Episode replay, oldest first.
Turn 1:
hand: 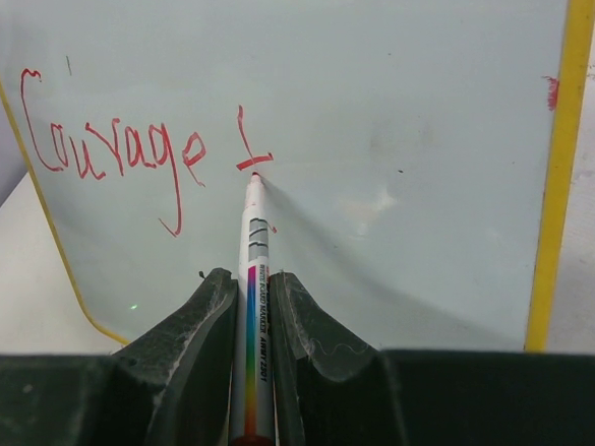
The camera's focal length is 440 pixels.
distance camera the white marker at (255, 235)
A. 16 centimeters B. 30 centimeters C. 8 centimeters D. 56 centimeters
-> A
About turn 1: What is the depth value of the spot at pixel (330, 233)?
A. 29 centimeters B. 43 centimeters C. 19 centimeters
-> C
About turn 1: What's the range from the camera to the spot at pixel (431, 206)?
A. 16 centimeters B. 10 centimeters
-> A
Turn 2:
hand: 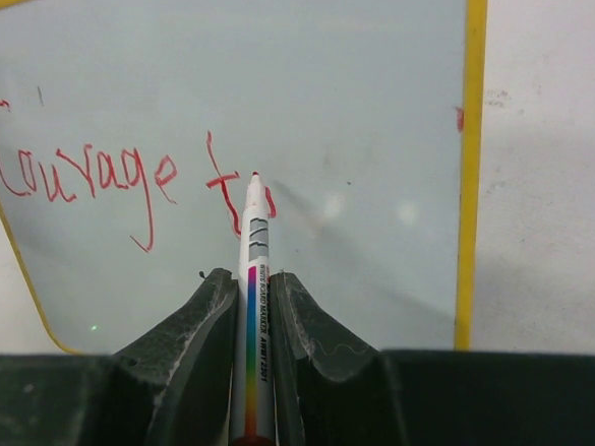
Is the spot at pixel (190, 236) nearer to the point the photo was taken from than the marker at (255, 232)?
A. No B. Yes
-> A
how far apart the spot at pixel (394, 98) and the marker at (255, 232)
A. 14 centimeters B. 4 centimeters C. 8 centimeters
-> C
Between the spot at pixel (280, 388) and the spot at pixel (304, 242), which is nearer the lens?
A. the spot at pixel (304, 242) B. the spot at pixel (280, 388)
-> B
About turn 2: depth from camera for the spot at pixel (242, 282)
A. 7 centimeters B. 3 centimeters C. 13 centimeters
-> C
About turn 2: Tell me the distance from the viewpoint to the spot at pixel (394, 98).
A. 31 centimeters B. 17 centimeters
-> B
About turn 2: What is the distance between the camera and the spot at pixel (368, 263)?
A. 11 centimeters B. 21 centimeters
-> B
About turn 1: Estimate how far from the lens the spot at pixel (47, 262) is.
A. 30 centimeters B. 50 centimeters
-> B
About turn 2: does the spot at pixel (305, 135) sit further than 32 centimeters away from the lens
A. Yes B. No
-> B
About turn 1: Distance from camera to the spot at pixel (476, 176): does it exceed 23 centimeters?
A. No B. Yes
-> A
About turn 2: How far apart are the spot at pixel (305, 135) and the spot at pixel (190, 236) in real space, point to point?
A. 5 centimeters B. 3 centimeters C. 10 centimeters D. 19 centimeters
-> C
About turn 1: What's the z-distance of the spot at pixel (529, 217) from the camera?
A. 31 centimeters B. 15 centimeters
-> B
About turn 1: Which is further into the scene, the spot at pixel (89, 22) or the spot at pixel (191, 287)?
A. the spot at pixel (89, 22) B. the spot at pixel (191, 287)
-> B
